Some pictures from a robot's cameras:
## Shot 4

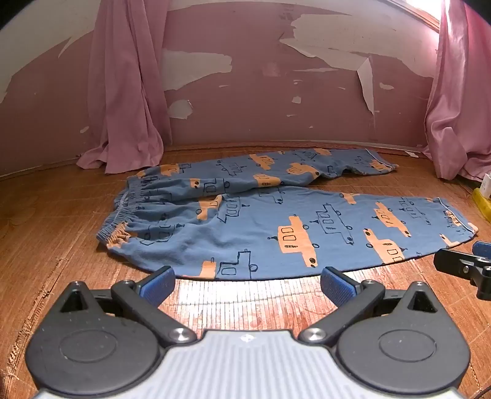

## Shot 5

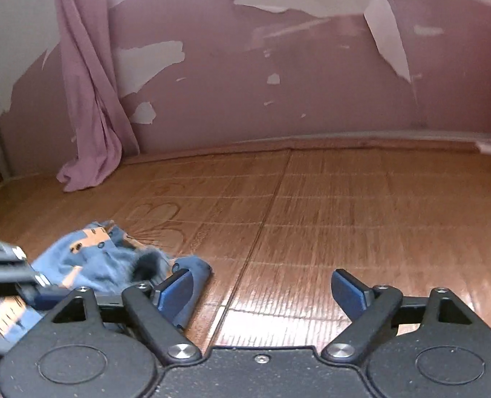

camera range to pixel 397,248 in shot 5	23 cm
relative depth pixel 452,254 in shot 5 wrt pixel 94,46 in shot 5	-32 cm
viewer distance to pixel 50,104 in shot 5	71 cm
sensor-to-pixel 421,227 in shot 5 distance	24 cm
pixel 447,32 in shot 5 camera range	32 cm
